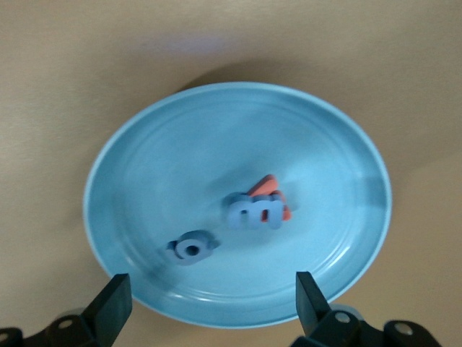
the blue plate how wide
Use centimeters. roughly 19.0 centimetres
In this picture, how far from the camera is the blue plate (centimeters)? roughly 17.5 centimetres
